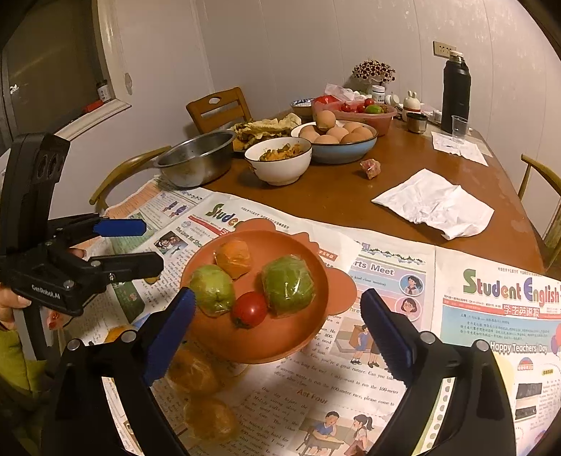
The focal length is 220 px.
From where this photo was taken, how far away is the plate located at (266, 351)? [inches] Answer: approx. 6.3 inches
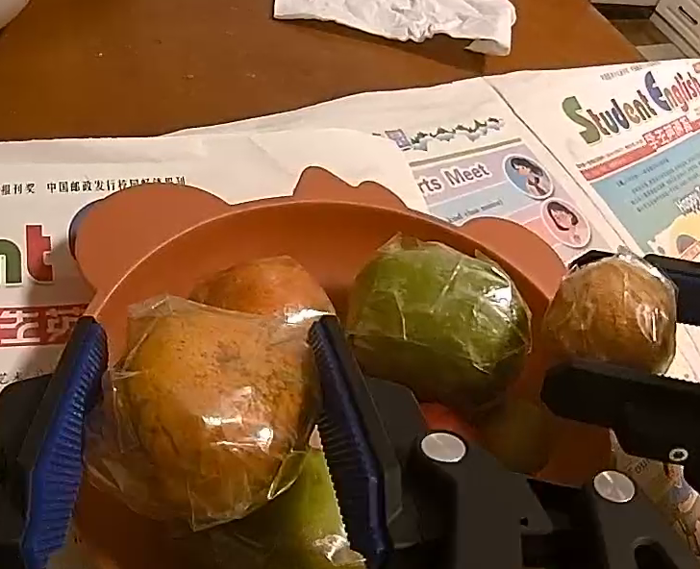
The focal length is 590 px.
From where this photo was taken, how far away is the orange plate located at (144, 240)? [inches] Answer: approx. 6.0 inches
